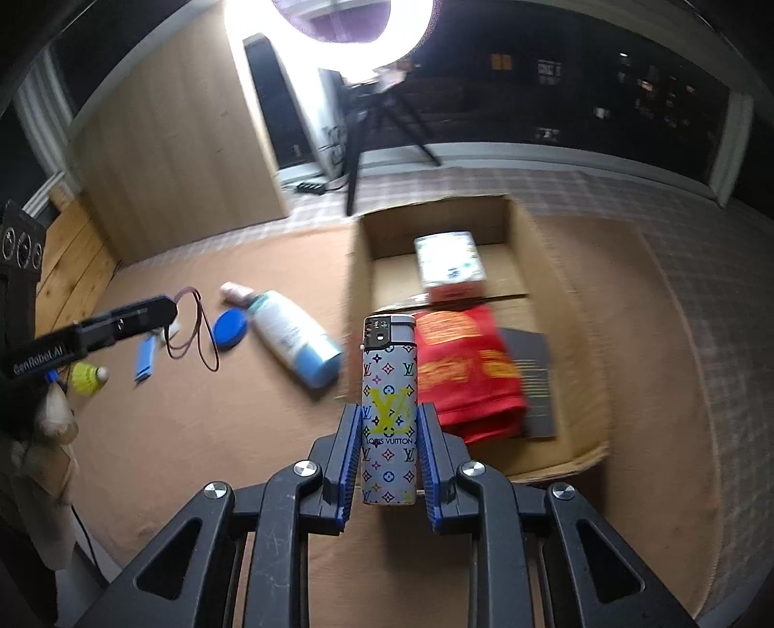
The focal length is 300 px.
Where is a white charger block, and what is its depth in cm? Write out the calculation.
Position in the image: (453, 273)
Edge pixels: (419, 272), (480, 261)
Apparent size = √((480 − 419)² + (272 − 261)²) = 62 px
True size ≈ 5.7 cm
Depth = focal length × true size / apparent size = 300 × 5.7 / 62 = 27.6 cm
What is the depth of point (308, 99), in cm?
34.3
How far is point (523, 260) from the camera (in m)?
0.267
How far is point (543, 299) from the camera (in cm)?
23.5
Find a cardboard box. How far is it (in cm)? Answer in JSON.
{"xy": [528, 293], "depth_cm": 26.2}
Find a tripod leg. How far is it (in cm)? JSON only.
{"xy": [388, 112], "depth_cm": 34.0}
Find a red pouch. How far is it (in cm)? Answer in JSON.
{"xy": [471, 380], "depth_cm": 18.4}
